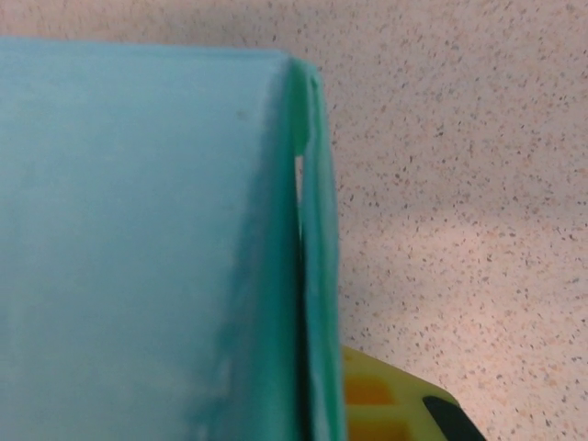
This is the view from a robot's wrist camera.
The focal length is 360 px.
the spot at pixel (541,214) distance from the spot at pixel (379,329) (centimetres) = 13
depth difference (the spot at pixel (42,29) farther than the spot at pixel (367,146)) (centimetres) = 6
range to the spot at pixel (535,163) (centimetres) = 24
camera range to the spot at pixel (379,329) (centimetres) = 23
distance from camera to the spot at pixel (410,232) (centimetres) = 24
